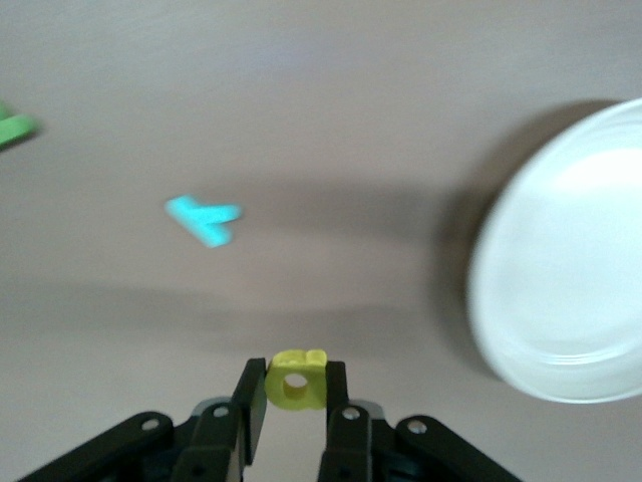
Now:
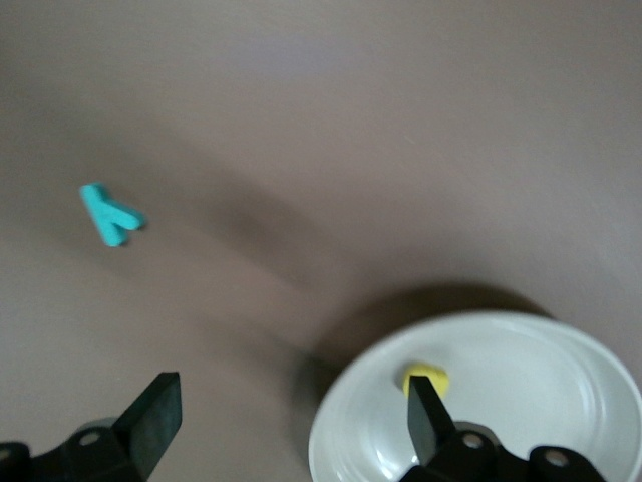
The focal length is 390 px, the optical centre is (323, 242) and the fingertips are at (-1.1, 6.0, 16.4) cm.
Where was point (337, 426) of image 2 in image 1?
[496, 307]
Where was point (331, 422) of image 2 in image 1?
[490, 306]
